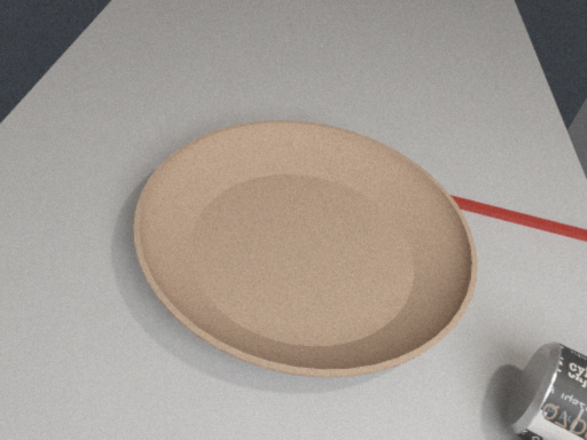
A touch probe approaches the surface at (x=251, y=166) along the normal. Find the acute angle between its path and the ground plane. 60°
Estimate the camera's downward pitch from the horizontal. 45°
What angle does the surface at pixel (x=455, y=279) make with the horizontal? 46°
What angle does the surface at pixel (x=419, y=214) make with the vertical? 56°
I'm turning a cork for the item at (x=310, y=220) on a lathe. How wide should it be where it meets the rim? 26.1 centimeters
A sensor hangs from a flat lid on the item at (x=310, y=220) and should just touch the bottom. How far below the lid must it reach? 3.3 centimeters
